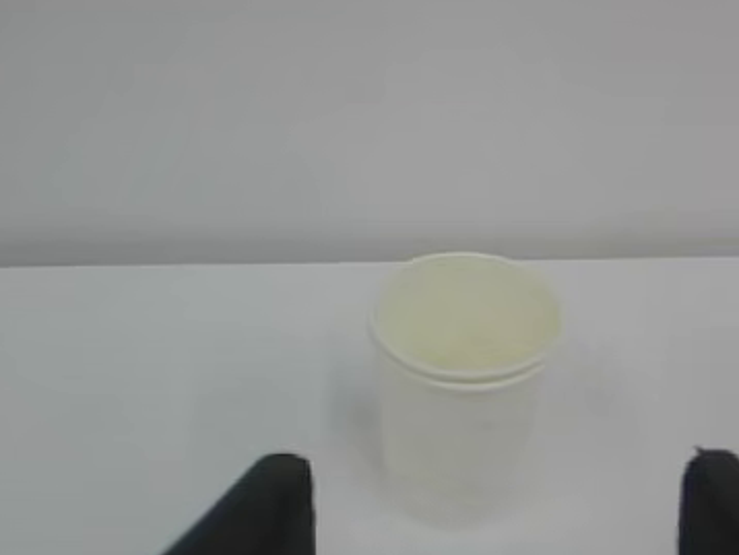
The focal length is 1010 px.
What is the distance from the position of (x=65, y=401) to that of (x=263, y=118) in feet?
0.500

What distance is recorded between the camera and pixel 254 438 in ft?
1.408

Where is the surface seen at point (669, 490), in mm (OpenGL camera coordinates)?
(123, -87, -407)

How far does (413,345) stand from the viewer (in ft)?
1.227

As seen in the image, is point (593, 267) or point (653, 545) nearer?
point (653, 545)

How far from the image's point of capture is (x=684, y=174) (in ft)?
1.685

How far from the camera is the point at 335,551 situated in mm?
380

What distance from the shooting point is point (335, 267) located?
53.0 centimetres

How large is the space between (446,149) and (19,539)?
25.3cm

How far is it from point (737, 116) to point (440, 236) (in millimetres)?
163

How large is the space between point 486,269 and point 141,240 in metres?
0.220

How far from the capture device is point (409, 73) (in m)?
0.464

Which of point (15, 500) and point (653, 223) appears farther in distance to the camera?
point (653, 223)

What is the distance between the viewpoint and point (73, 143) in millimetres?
491

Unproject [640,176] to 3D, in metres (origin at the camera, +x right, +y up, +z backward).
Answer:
(0.140, 0.052, -0.514)

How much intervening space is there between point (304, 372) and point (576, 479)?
0.132 meters

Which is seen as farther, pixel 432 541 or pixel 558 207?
pixel 558 207

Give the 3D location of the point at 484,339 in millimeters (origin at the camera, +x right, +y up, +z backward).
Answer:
(43, -24, -384)

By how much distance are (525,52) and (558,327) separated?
161 millimetres

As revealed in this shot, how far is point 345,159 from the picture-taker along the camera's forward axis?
50.2 centimetres

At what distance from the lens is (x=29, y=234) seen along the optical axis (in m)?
0.529
